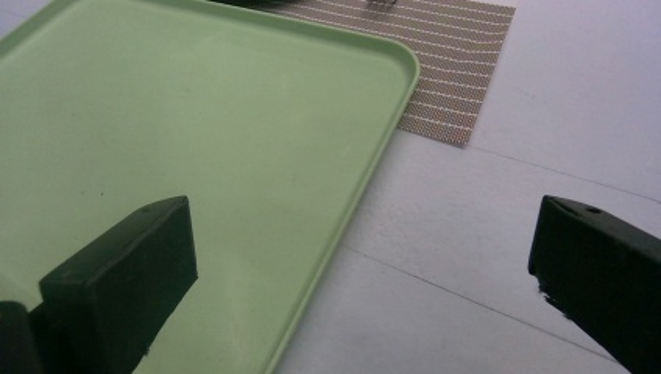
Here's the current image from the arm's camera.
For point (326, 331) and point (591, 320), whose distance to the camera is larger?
Point (326, 331), by depth.
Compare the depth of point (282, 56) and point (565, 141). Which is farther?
Point (282, 56) is further.
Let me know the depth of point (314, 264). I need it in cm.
Point (314, 264) sits about 18.4 centimetres away.
